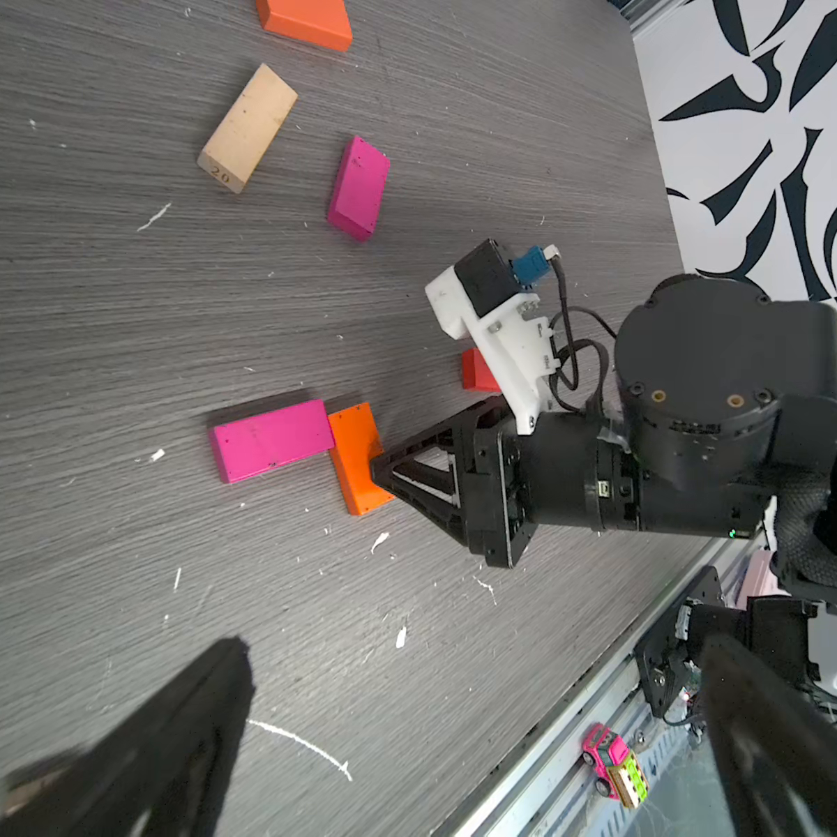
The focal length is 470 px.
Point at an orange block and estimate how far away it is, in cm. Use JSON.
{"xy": [356, 448], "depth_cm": 28.3}
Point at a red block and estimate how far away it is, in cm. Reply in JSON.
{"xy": [472, 379], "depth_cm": 36.3}
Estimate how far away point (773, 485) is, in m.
0.186
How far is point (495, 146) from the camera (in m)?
0.443
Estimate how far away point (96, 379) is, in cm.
21.9
